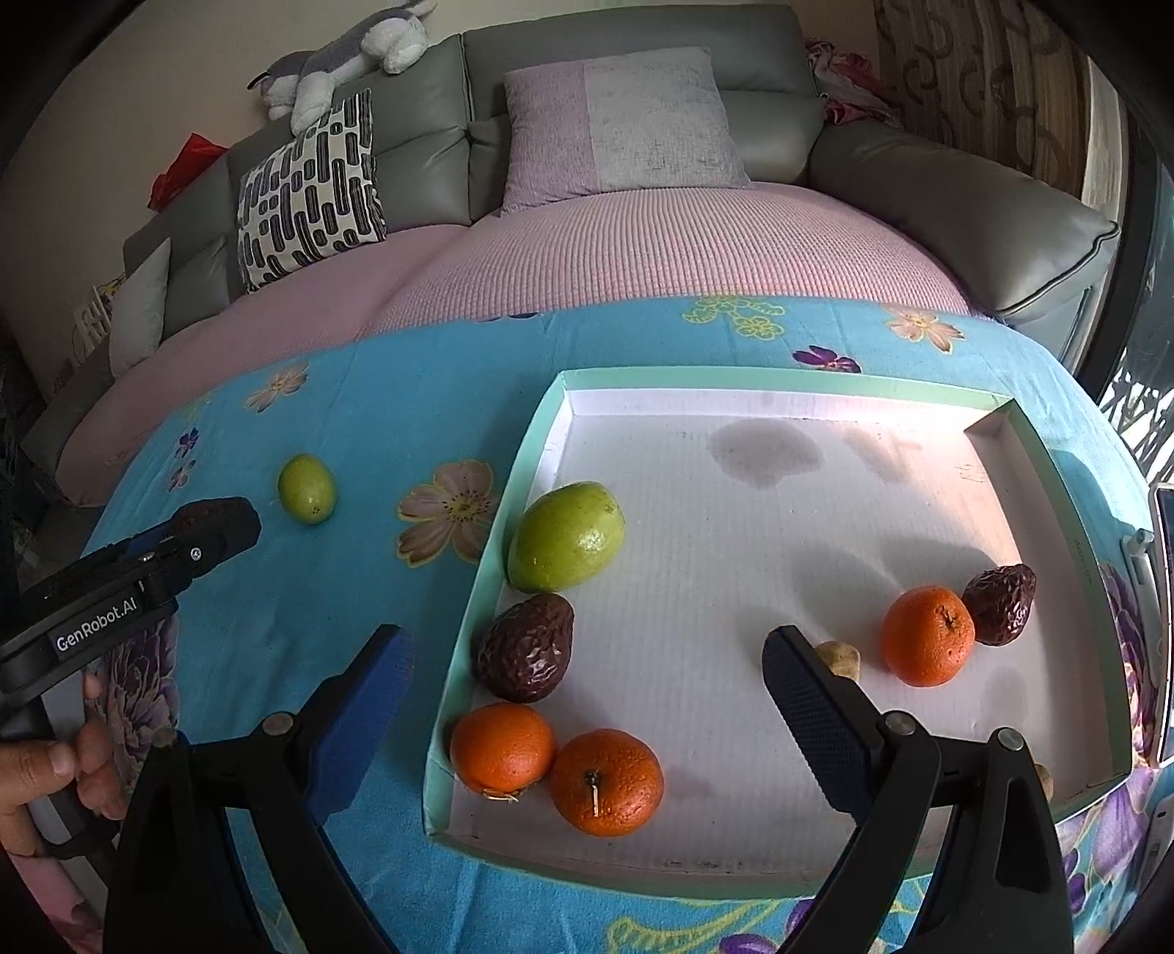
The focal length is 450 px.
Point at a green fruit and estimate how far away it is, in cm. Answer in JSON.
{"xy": [569, 534], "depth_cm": 17.1}
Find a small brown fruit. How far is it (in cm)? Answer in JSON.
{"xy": [841, 657], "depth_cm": 12.9}
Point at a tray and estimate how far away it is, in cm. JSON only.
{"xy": [800, 498], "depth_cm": 19.9}
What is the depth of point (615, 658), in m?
0.168
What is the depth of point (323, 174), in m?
0.613
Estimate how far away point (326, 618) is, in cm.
20.0
